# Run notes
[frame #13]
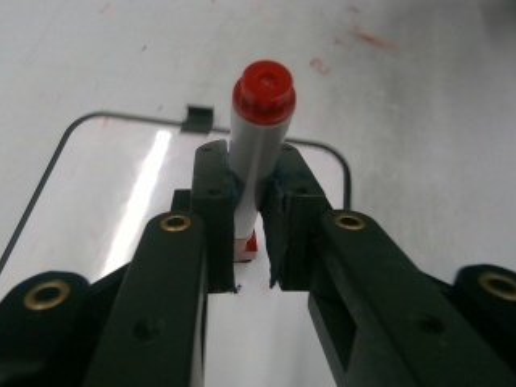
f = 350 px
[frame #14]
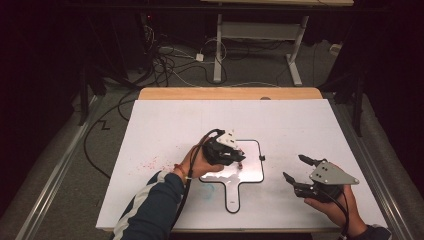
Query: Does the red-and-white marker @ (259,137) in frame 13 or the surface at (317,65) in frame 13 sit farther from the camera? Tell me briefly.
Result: The surface at (317,65) in frame 13 is the farther one.
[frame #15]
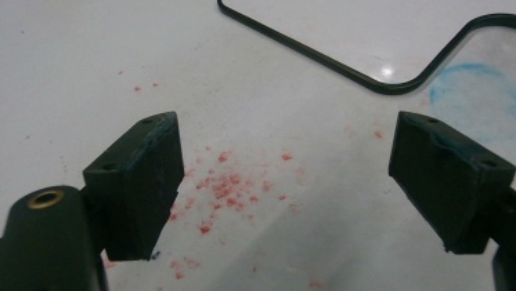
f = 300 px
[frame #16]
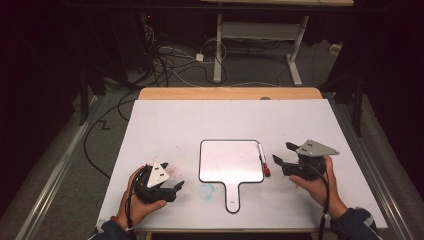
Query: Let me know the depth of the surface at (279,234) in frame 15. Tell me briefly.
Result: The camera is 12.7 centimeters from the surface at (279,234) in frame 15.
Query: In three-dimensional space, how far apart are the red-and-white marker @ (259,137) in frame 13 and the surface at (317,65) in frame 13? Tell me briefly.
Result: Straight line: 17.3 centimeters.
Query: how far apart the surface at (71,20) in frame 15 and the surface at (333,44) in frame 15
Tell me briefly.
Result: Looks like 21.8 centimeters.
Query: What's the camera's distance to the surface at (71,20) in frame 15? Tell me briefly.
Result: It's roughly 25.5 centimeters from the lens.
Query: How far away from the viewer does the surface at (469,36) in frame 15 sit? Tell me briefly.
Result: Depth: 16.1 centimeters.
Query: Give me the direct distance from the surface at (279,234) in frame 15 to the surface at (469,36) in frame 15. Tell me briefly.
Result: That's roughly 15.0 centimeters.
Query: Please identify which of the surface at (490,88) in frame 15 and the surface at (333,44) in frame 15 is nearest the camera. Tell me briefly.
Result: I'd say the surface at (490,88) in frame 15.
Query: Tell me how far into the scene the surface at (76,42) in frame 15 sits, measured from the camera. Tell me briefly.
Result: I'd estimate 23.6 centimeters.
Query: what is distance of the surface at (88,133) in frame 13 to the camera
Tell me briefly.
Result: It's 19.3 centimeters away.
